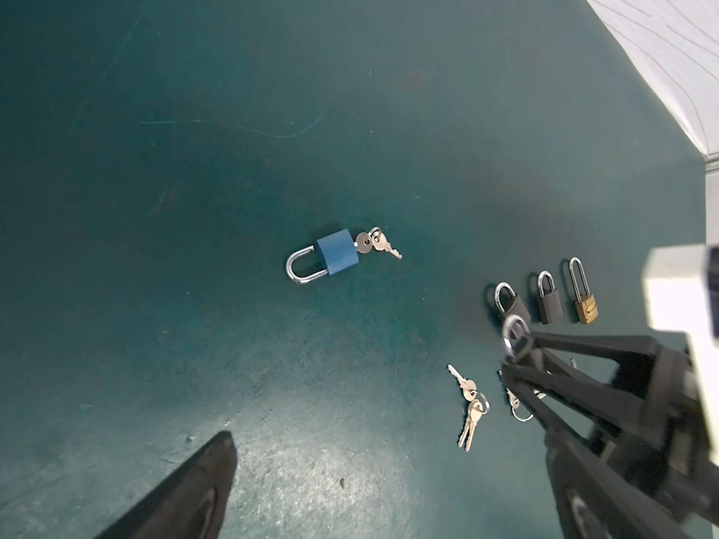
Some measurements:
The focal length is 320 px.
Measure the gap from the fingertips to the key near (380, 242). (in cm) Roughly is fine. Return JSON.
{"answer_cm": 17}
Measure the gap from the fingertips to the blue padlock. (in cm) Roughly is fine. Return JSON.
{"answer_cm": 14}
